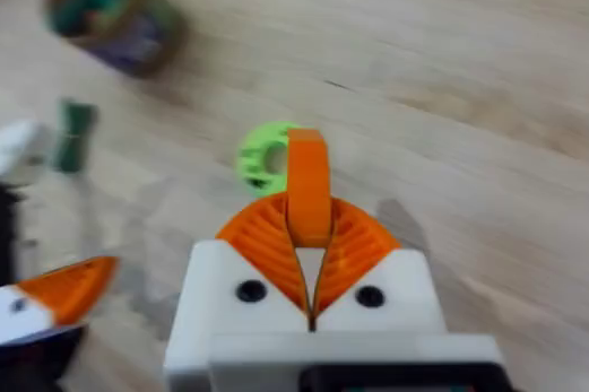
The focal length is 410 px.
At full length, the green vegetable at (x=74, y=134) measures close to 10.2 cm.
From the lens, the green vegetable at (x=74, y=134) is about 57.2 cm away.
